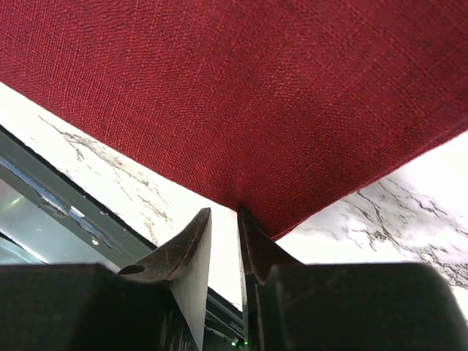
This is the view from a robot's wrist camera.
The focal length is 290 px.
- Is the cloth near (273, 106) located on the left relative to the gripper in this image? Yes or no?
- no
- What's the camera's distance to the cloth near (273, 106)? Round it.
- 10 cm
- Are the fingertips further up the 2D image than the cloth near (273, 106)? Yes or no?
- no
